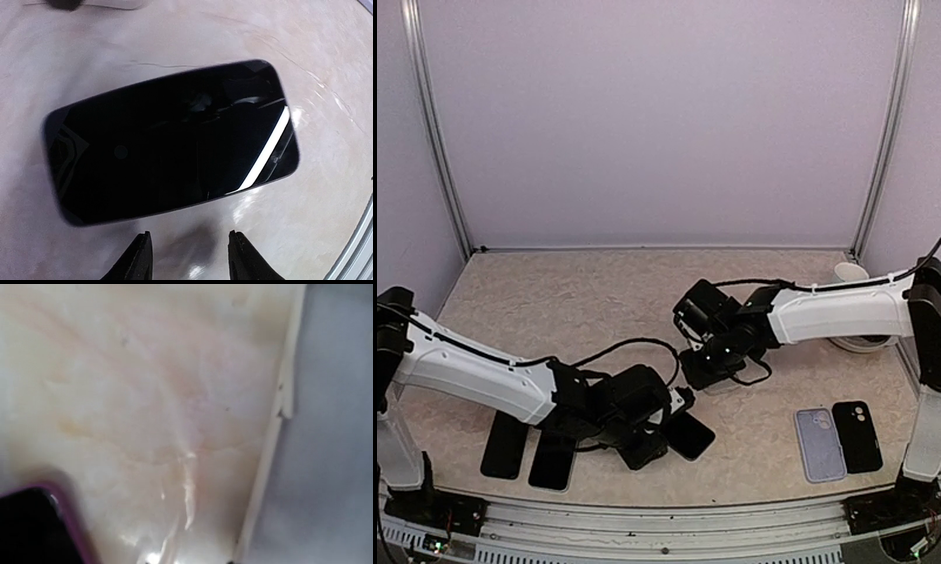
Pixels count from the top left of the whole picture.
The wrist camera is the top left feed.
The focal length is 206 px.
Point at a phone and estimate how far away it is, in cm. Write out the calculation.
Location: (175, 140)
Edges: (154, 79), (186, 206)
Size in the image = √((186 - 154)² + (206 - 79)²) = 131 px
Real size ≈ 7.4 cm
Distance from the camera = focal length × real size / size in the image = 206 × 7.4 / 131 = 11.6 cm
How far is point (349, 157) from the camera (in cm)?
11.2
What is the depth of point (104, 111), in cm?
11.4
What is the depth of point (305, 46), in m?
0.12
